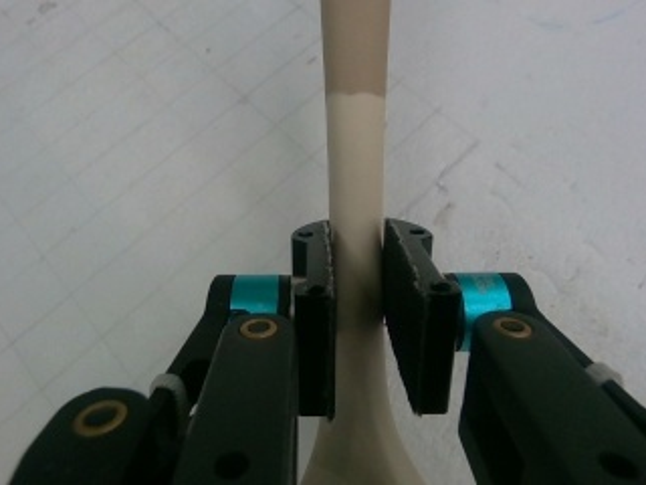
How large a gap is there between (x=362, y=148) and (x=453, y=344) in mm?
46

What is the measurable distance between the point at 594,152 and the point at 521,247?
0.047 meters

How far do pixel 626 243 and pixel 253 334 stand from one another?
0.450ft

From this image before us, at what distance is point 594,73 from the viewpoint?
17.1 cm

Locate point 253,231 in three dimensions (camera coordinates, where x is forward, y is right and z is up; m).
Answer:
(0.153, -0.024, 0.004)

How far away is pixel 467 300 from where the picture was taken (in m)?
0.077

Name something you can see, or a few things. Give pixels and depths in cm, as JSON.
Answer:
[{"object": "beige wooden utensil", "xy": [356, 152], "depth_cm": 9.6}]

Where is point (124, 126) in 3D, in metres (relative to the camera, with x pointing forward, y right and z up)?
(0.171, -0.079, 0.046)

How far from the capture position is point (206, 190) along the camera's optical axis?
160 mm

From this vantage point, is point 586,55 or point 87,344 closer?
point 87,344

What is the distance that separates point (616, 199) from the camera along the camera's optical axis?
0.152 m

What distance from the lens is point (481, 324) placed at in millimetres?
68

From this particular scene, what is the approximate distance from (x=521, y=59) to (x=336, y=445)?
0.528ft

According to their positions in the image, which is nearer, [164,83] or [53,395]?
[53,395]

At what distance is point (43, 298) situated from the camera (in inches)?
5.83

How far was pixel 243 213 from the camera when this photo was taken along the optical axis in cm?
15.6

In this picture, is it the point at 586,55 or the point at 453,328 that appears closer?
the point at 453,328

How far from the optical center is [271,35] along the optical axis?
0.184 metres
